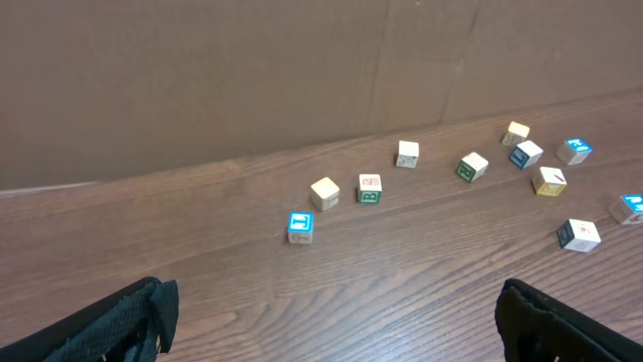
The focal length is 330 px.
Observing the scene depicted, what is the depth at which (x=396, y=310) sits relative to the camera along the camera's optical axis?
0.377 metres

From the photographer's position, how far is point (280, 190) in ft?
1.626

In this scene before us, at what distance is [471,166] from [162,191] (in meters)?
0.470

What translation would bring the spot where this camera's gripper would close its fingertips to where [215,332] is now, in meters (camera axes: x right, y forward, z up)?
(-0.117, 0.264, -0.133)

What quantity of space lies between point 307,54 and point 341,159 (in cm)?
17.3

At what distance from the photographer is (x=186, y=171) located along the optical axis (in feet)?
1.703

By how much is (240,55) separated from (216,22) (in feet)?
0.164

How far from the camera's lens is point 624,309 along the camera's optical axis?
380 millimetres

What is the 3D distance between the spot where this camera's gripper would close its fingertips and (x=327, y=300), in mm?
308

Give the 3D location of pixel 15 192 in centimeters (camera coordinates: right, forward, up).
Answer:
(-50.2, 52.9, -1.8)

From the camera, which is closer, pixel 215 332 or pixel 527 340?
pixel 527 340

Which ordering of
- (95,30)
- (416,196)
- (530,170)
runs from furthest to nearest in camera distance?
1. (530,170)
2. (416,196)
3. (95,30)

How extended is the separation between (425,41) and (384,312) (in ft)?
1.250

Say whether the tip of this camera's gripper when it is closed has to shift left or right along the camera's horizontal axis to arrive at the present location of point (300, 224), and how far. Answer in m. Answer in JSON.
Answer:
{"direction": "left", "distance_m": 0.026}

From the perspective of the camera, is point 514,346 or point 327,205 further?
point 327,205

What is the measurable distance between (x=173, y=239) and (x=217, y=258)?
2.78 inches

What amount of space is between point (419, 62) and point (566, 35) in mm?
264

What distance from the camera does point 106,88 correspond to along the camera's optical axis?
43.6 centimetres

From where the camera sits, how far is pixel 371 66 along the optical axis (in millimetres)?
491

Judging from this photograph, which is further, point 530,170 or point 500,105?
point 500,105

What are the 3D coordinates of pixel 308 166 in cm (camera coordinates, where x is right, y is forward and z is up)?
(-2.2, 53.1, 2.5)

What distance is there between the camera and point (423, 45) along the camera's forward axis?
484mm

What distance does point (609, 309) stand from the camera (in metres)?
0.380

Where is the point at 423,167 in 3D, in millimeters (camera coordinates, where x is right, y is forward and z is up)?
(165, 532, 23)

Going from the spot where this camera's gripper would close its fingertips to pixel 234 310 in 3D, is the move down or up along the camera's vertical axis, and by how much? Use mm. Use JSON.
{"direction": "down", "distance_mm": 114}

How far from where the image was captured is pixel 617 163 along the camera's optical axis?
0.541 m

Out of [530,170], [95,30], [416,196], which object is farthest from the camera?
[530,170]
